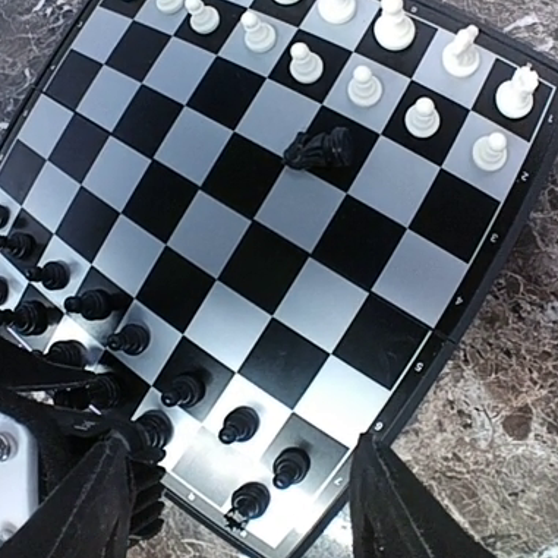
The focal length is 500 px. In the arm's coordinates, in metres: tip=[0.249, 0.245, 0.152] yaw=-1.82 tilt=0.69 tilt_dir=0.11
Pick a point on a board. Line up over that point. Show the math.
Board: at (318, 292)
Going straight down, the gripper lands at: (320, 380)
Error right in the image ≈ 0.000 m
Error up in the image ≈ 0.040 m
Image right, in the arm's axes = (cos(yaw), sin(yaw)) = (cos(-1.82), sin(-1.82)) = (-0.247, -0.969)
Image up, in the arm's axes = (-sin(yaw), cos(yaw)) = (0.969, -0.247)
Move = error right × image right + error up × image up = 0.000 × (-0.247, -0.969) + 0.040 × (0.969, -0.247) = (0.039, -0.010) m
New position = tip + move = (0.249, 0.245) + (0.039, -0.010) = (0.288, 0.235) m
Length of the move = √(0.039² + (-0.010)²) = 0.040 m
Lined up before the move (within 0.02 m)? 0.040 ≥ 0.02, so no
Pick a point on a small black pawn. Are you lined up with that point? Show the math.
Small black pawn: at (132, 339)
Going straight down, the gripper lands at: (320, 380)
Error right in the image ≈ -0.089 m
Error up in the image ≈ 0.018 m
Image right, in the arm's axes = (cos(yaw), sin(yaw)) = (cos(-1.82), sin(-1.82)) = (-0.247, -0.969)
Image up, in the arm's axes = (-sin(yaw), cos(yaw)) = (0.969, -0.247)
Move = error right × image right + error up × image up = -0.089 × (-0.247, -0.969) + 0.018 × (0.969, -0.247) = (0.039, 0.082) m
New position = tip + move = (0.249, 0.245) + (0.039, 0.082) = (0.288, 0.327) m
Length of the move = √(0.039² + 0.082²) = 0.091 m
Lined up (within 0.02 m)? 0.091 ≥ 0.02, so no
